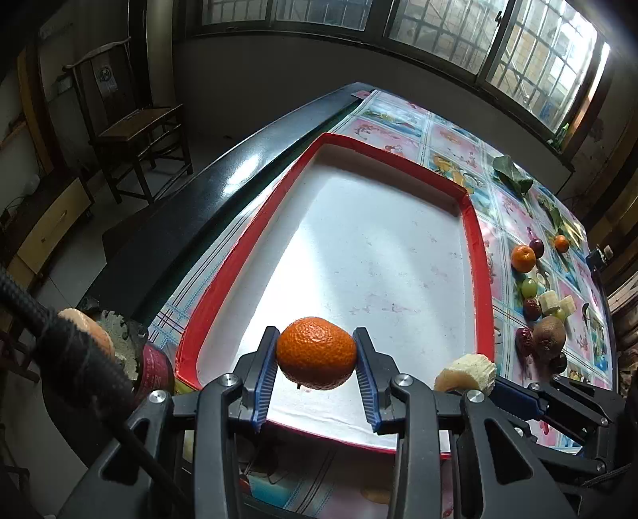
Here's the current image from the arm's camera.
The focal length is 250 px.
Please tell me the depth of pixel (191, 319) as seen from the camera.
12.8 cm
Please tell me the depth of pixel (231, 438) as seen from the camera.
5.7 cm
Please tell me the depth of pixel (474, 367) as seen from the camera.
10.3 cm
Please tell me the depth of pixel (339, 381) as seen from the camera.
9.9 cm
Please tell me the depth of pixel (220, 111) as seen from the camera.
134.0 cm
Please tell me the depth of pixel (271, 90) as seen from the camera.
115.5 cm
